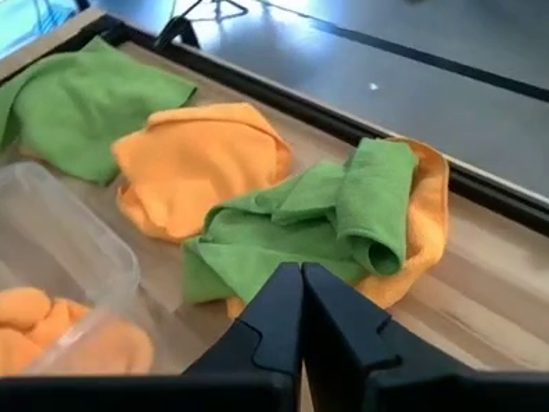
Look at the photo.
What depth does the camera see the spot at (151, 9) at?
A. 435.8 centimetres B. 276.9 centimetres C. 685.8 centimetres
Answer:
B
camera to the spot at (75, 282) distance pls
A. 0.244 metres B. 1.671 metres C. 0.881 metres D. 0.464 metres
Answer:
D
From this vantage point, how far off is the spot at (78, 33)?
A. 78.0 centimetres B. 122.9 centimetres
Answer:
A
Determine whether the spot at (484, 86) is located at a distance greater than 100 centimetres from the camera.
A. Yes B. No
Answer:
A
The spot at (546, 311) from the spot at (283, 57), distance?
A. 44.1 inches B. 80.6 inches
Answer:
B
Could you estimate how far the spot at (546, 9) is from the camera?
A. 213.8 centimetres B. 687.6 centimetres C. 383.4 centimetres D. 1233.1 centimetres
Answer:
A
